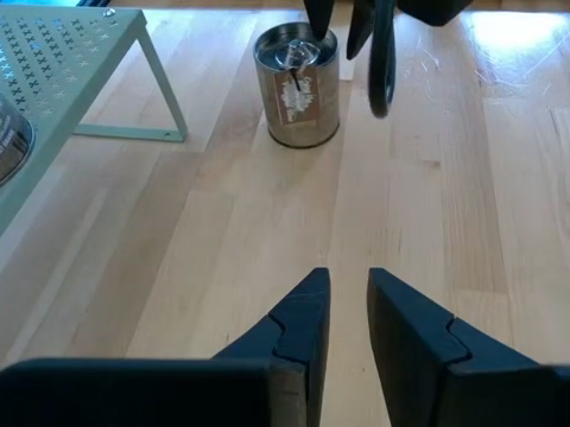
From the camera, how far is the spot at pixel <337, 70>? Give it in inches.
Roughly 13.4 in.
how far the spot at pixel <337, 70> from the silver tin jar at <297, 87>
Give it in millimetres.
About 47 mm apart.
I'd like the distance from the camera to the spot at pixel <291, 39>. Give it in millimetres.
Looks like 342 mm.
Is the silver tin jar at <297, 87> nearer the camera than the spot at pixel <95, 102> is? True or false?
true
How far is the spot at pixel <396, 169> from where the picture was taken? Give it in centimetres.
Approximately 36.2 cm.
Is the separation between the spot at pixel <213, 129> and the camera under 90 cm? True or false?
true
